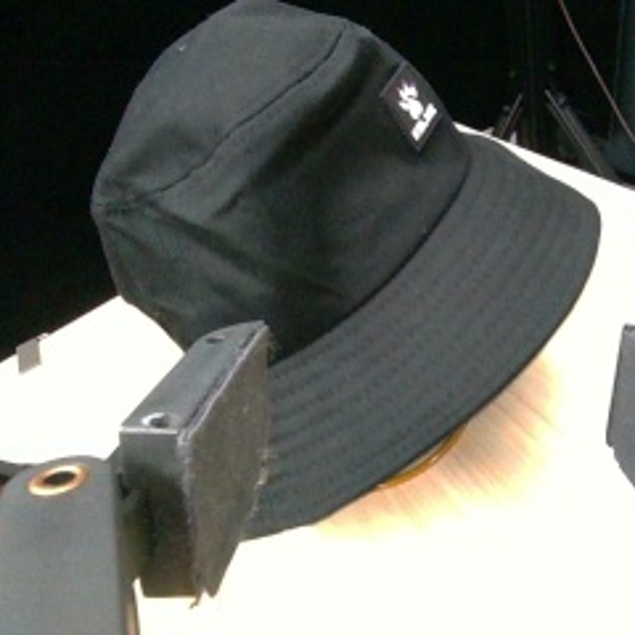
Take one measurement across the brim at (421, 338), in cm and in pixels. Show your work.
True size ≈ 21.7 cm
Opposite edges: (251, 538), (557, 180)
Size in the image = √((557 − 251)² + (538 − 180)²) = 471 px
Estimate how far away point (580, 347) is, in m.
0.396
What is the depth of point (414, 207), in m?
0.251
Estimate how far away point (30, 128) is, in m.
1.007
